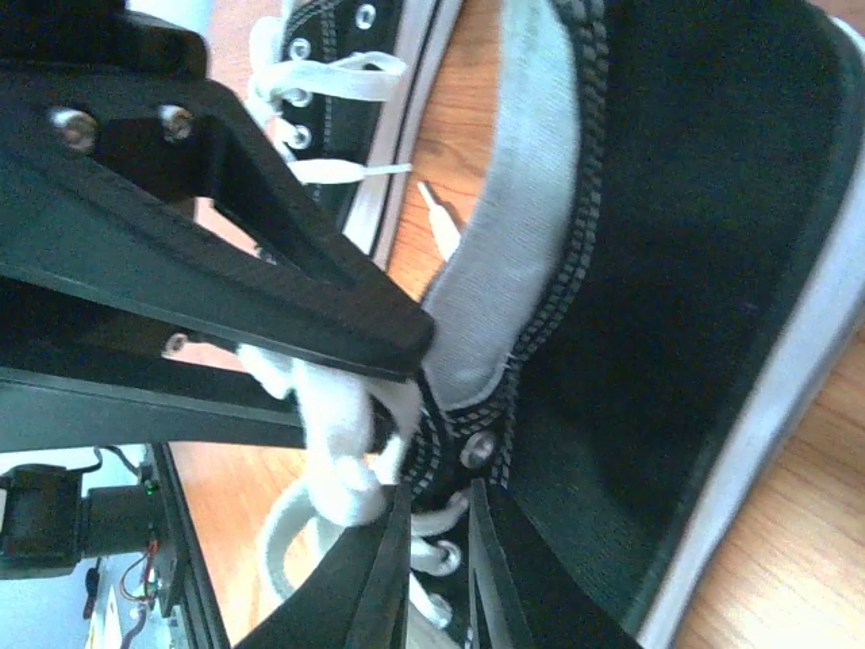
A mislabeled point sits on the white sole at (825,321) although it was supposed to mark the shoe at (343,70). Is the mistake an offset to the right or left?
right
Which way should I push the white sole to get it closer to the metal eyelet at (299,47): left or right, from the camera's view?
left
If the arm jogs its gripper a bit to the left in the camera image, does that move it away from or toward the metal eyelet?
toward
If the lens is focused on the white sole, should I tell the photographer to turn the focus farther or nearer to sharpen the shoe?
farther
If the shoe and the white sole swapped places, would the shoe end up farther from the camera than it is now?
no
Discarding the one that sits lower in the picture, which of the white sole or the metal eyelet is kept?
the metal eyelet
